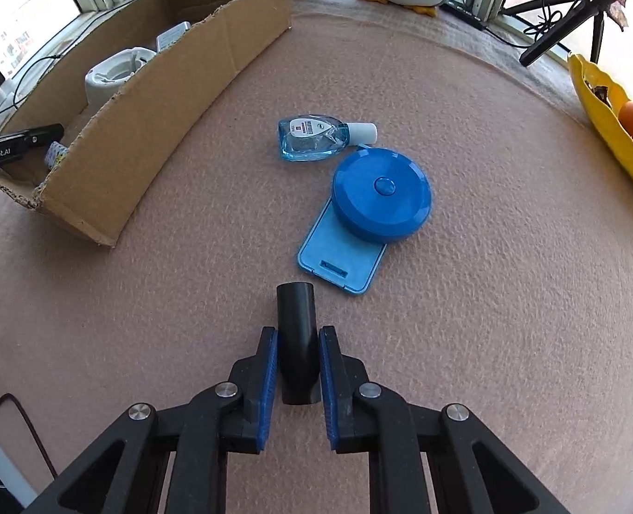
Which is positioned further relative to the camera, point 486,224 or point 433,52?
point 433,52

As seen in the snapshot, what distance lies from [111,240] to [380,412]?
0.514 feet

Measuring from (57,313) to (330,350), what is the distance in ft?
0.572

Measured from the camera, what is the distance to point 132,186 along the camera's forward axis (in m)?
0.133

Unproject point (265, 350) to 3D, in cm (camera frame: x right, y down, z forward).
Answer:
(-1.8, 3.3, 9.8)

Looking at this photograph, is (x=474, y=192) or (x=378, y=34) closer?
(x=474, y=192)

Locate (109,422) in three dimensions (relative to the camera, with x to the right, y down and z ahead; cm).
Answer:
(-11.4, 9.3, 10.8)

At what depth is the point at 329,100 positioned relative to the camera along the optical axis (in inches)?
6.80

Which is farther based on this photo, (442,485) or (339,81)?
(339,81)

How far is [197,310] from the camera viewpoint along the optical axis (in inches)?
5.13

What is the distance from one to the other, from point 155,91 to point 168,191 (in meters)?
0.061

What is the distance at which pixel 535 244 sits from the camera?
0.143 m

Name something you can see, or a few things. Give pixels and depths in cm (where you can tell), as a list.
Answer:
- clear bottle (312, 139)
- blue round tin (382, 193): 12.9 cm
- blue flat case (338, 255): 13.5 cm
- black cylinder (296, 333): 11.3 cm

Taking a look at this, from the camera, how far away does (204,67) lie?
0.138m

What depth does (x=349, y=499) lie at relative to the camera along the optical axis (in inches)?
4.00

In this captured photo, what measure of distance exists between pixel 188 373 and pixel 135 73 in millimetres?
149

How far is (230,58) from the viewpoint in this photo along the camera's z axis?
0.157m

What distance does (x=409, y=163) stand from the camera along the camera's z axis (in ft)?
0.444
